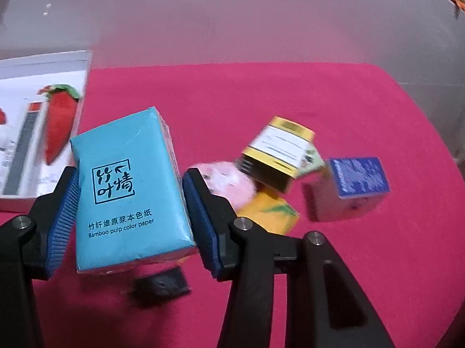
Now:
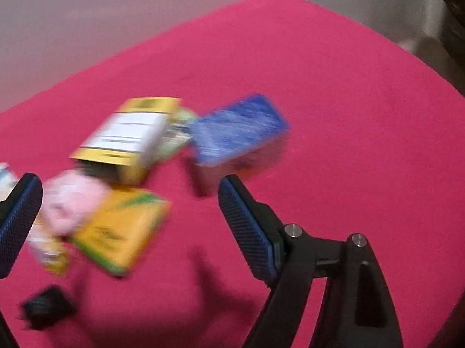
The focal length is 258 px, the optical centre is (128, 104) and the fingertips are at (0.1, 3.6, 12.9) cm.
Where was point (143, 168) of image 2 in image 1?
[294, 182]
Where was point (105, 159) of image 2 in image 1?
[276, 166]
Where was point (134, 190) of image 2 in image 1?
[279, 198]
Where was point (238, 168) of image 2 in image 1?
[350, 208]
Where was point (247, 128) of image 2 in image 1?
[366, 179]
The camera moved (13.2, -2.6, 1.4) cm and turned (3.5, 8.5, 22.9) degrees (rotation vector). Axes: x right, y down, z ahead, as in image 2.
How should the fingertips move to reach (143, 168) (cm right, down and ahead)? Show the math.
Match in image 1: (294, 182)
Lens distortion: too large to triangulate
Estimated depth ≈ 20.6 cm
Right of the camera = (x - centre x) × depth / focal length = (143 - 128) × 20.6 / 258 = 1.2 cm
Down from the camera = (y - centre y) × depth / focal length = (168 - 104) × 20.6 / 258 = 5.1 cm
Offset = (right, down, depth) - fingertips = (1.2, 5.1, 20.6) - (0.1, 3.6, 12.9) = (1.1, 1.5, 7.7) cm
Would the fingertips close on that exact spot? no
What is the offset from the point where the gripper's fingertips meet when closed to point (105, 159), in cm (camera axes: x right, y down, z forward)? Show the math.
Match in image 1: (276, 166)
Lens distortion: too large to triangulate
Estimated depth ≈ 20.4 cm
Right of the camera = (x - centre x) × depth / focal length = (105 - 128) × 20.4 / 258 = -1.8 cm
Down from the camera = (y - centre y) × depth / focal length = (159 - 104) × 20.4 / 258 = 4.3 cm
Offset = (right, down, depth) - fingertips = (-1.8, 4.3, 20.4) - (0.1, 3.6, 12.9) = (-1.9, 0.7, 7.5) cm
Would the fingertips close on that exact spot? no
